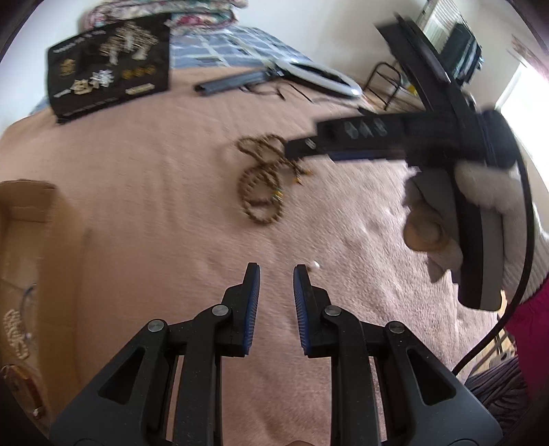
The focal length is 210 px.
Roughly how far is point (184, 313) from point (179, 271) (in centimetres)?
3.4

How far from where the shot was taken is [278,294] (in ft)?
0.547

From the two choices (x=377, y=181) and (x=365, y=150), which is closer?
(x=365, y=150)

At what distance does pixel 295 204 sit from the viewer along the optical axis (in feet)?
0.727

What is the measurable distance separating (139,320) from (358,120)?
0.655 ft

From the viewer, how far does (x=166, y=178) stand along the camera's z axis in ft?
0.649

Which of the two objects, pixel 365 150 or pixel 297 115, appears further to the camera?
pixel 297 115

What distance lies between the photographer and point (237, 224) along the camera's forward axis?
7.57 inches

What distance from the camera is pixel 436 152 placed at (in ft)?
0.276

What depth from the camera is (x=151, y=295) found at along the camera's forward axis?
0.449ft

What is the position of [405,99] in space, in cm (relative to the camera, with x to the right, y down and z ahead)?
(155.2, -139.6, 188.8)

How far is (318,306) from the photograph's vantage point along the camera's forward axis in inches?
3.26

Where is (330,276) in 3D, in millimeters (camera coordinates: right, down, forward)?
(51, 56, 188)

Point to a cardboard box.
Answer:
[42,240]

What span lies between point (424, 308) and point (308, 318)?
21.7 centimetres

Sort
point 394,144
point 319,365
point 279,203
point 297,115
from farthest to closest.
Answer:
point 297,115 > point 279,203 > point 319,365 > point 394,144

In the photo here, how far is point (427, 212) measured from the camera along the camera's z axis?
4.43 inches

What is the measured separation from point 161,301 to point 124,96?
0.332m
